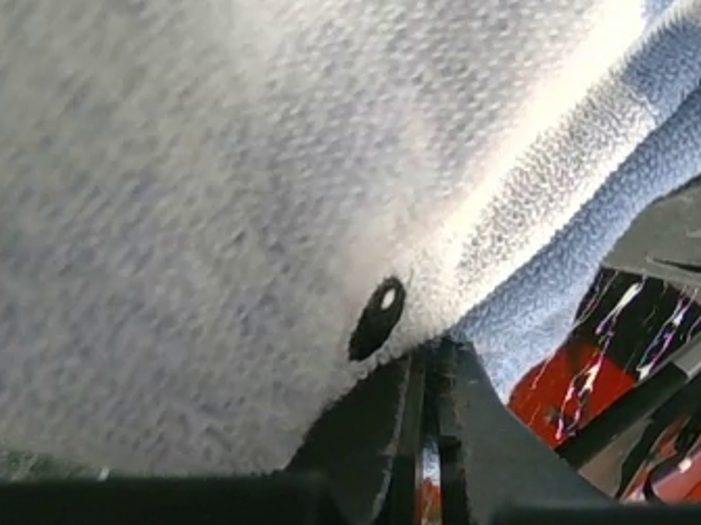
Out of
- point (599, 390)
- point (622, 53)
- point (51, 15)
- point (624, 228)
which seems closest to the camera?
point (51, 15)

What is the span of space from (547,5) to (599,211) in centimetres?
4.6

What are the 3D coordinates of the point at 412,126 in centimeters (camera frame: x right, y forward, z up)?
(0.7, 9.5, 1.6)

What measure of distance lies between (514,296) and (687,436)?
363 mm

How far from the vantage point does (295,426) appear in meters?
0.108

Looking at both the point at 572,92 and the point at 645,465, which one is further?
the point at 645,465

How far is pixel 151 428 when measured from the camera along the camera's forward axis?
9.8cm

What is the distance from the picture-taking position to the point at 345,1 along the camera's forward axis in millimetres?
83

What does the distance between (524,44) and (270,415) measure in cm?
5.6

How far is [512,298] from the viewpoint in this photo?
5.21 inches

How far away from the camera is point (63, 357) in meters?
0.087

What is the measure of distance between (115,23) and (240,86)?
1.4 cm

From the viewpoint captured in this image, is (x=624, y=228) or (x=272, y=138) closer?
(x=272, y=138)

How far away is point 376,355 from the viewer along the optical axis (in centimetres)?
11.3

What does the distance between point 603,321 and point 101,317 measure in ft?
0.641

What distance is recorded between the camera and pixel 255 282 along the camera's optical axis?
0.094 m

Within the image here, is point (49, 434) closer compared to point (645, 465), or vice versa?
point (49, 434)

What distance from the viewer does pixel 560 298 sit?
0.450 feet

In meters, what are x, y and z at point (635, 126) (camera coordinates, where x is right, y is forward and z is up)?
(0.045, 0.123, 0.022)

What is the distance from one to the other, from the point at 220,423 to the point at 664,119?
3.24 inches

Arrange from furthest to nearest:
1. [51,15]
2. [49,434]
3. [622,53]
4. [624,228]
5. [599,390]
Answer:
[599,390] → [624,228] → [622,53] → [49,434] → [51,15]

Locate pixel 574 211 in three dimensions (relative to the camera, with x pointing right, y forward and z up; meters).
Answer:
(0.036, 0.128, 0.008)

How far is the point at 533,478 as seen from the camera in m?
0.078
